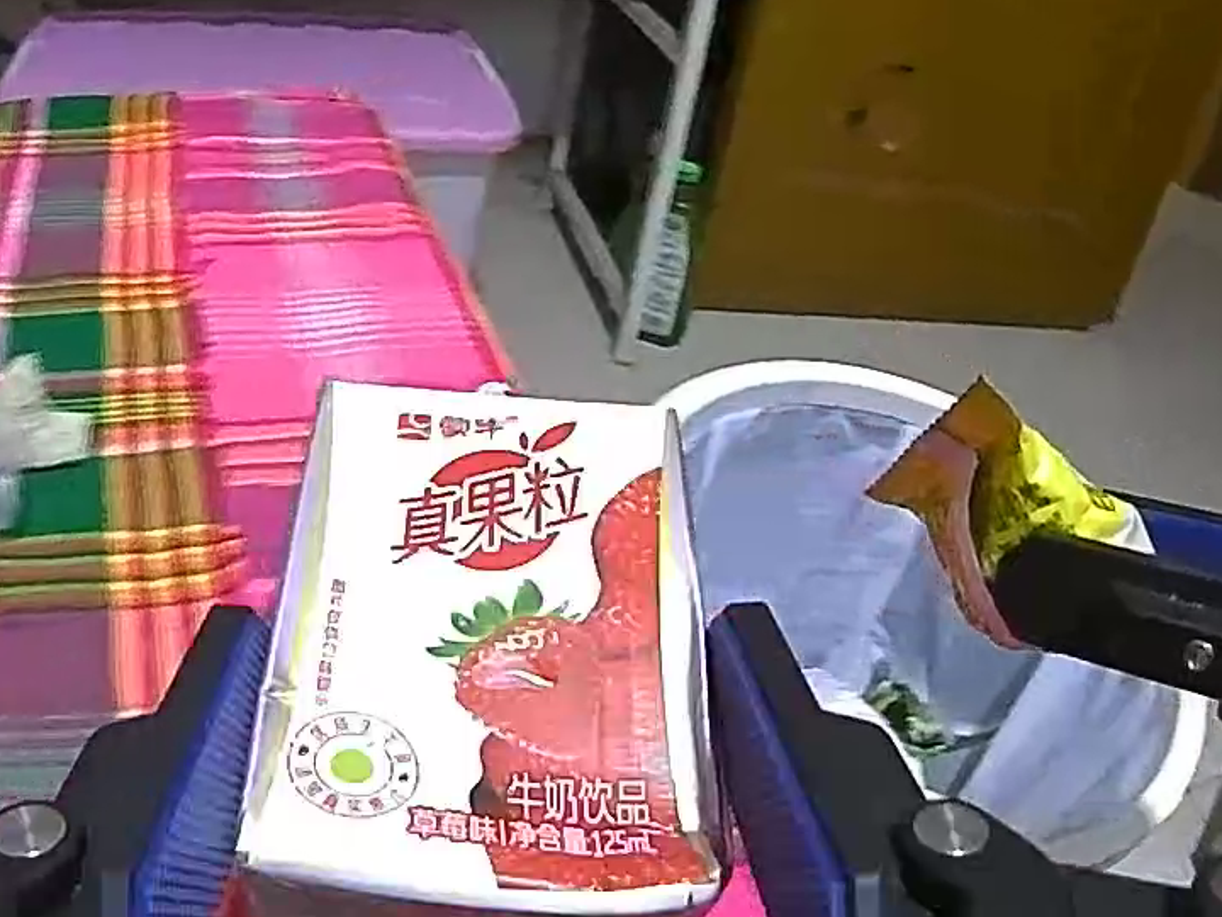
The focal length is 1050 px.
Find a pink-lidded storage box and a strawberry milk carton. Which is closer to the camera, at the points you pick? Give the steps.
Pink-lidded storage box: at (425, 82), depth ~ 110.6 cm
Strawberry milk carton: at (482, 771), depth ~ 10.4 cm
Compare the depths: 10.4 < 110.6
Closer: strawberry milk carton
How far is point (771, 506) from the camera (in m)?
0.446
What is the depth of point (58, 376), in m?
0.319
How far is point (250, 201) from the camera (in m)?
0.433
